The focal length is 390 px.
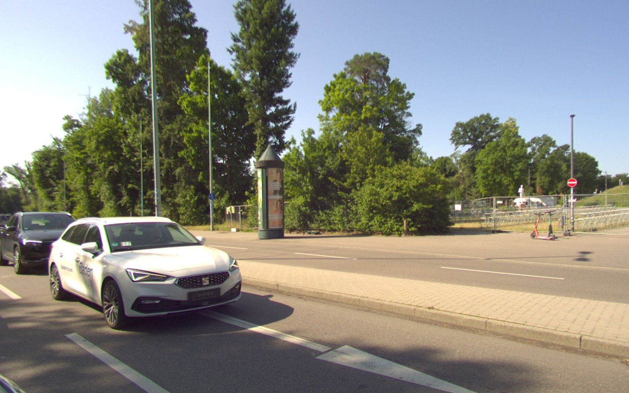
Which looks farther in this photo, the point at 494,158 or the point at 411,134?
the point at 494,158

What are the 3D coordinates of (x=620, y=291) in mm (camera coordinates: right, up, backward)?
(5655, -1709, -6912)

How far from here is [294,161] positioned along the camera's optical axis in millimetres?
25196

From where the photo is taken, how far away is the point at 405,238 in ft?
66.2

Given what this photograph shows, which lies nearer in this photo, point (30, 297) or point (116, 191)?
point (30, 297)

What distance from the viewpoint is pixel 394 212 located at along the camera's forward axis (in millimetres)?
21734

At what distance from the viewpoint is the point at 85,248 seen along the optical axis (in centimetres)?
553

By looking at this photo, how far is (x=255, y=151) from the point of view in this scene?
3779 centimetres

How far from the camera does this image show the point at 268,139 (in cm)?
3483

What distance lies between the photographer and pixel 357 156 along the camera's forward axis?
24382 mm

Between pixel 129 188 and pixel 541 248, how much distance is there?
43.2 meters

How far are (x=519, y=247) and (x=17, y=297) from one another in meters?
15.8

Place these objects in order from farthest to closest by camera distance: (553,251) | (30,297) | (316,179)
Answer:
(316,179), (553,251), (30,297)

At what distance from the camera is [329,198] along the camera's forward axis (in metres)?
25.1

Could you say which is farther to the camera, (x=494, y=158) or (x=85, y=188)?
(x=494, y=158)

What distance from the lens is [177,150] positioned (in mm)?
40987

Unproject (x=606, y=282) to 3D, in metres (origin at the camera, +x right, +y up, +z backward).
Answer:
(6.27, -1.80, -8.03)

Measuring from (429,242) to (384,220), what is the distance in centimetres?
414

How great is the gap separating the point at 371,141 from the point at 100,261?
2039 cm

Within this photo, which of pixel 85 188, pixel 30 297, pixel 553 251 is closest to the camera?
pixel 30 297

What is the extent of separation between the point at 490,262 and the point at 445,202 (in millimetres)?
10741

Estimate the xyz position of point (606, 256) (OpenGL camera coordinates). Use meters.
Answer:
(9.52, -1.91, -12.24)

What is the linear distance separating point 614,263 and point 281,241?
15.0 m
